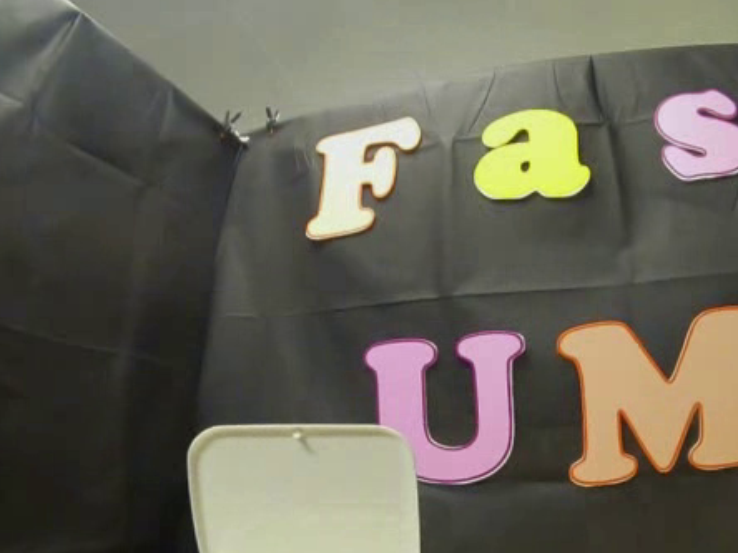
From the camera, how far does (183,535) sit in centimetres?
90.9

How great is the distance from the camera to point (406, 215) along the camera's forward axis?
1.060 meters

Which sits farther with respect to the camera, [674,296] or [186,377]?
[186,377]

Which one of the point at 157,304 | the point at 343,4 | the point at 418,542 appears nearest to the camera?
the point at 418,542

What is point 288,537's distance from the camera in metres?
0.396

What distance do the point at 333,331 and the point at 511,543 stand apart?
22.41 inches

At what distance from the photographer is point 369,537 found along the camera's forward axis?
394mm

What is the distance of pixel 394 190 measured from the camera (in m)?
1.094

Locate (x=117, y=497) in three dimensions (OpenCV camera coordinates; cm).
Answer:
(-46.2, 41.7, 77.8)

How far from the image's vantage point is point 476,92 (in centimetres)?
109.1

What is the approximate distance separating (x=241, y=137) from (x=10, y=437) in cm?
103.7

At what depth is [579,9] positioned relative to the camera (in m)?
1.726

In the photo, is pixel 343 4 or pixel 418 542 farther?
pixel 343 4

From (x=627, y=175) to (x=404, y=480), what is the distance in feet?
2.486

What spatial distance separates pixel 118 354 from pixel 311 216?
0.533 m

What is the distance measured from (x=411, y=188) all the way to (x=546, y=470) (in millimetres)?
678

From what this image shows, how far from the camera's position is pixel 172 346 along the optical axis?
101.9 cm

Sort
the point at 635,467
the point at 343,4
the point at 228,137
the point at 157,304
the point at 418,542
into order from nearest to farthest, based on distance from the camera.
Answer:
1. the point at 418,542
2. the point at 635,467
3. the point at 157,304
4. the point at 228,137
5. the point at 343,4

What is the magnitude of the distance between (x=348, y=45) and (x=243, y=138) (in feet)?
3.378

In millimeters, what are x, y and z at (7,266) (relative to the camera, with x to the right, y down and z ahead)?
(-541, -35, 652)

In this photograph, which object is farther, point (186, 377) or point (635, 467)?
point (186, 377)

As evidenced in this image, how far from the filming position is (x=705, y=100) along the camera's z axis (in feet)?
2.673

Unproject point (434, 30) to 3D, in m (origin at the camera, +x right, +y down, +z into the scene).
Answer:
(0.229, -1.173, 1.973)
